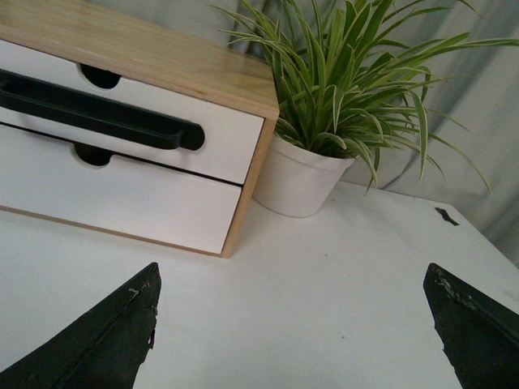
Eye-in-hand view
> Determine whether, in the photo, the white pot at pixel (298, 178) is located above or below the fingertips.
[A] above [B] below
A
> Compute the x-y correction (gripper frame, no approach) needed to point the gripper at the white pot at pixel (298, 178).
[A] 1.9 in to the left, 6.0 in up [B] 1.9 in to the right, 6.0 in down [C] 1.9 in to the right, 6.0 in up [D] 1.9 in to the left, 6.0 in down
B
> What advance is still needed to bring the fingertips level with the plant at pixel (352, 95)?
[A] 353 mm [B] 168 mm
A
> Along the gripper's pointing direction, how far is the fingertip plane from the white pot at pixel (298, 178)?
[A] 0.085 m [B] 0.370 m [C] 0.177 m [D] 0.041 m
B
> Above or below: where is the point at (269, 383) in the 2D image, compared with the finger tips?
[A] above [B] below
B
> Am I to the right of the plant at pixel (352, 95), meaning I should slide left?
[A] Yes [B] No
B
